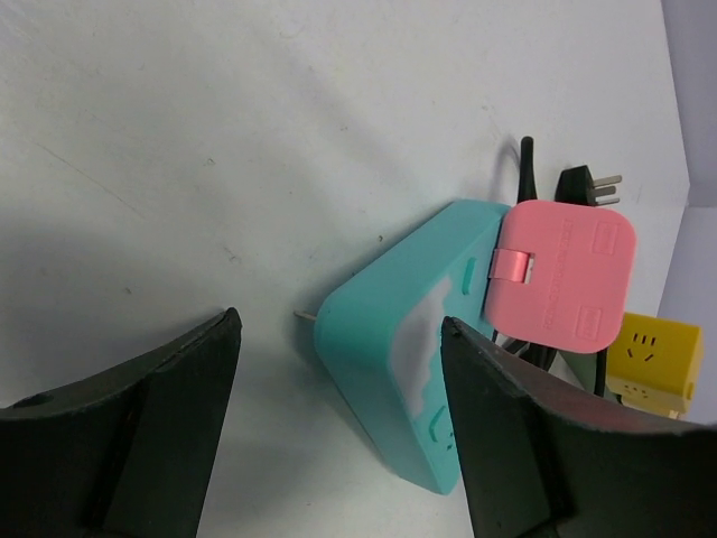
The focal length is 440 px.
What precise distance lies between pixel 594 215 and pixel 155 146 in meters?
0.18

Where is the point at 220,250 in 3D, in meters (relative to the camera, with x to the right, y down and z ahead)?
(-0.047, -0.007, 0.151)

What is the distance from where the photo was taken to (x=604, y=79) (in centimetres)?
37.5

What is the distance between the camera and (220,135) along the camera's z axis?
0.476ft

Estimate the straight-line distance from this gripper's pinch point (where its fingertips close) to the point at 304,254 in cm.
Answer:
3.9

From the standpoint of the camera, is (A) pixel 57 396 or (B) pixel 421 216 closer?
(A) pixel 57 396

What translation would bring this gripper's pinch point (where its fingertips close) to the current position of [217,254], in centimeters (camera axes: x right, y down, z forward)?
(-4.2, -2.3, 0.1)

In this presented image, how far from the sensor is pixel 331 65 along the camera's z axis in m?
0.17

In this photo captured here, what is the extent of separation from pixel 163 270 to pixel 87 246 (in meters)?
0.02

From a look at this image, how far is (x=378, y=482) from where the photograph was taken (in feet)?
0.75

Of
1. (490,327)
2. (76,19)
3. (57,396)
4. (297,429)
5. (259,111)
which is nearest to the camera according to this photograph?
(57,396)

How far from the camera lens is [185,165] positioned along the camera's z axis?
139mm

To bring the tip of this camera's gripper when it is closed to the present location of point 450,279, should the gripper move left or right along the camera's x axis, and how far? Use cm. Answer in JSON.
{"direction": "right", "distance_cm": 4.3}

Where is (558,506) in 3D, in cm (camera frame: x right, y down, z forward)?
(3.1, 3.6, 6.6)

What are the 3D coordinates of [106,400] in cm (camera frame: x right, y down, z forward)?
(-4.3, 2.2, 7.4)

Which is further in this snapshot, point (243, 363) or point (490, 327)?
point (490, 327)

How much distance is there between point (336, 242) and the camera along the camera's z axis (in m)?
0.19

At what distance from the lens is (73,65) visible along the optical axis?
11.5 cm

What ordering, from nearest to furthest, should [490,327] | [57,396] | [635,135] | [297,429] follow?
[57,396]
[297,429]
[490,327]
[635,135]

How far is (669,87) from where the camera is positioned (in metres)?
0.53

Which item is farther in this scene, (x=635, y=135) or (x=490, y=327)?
(x=635, y=135)

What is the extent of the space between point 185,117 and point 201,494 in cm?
11.0

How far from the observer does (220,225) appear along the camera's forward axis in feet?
0.49

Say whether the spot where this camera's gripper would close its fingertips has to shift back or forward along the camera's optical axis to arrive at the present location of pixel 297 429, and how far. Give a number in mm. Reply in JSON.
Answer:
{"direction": "forward", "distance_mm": 36}

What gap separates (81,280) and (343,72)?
123mm

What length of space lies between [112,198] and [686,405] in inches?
16.30

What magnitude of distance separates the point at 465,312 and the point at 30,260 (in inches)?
6.14
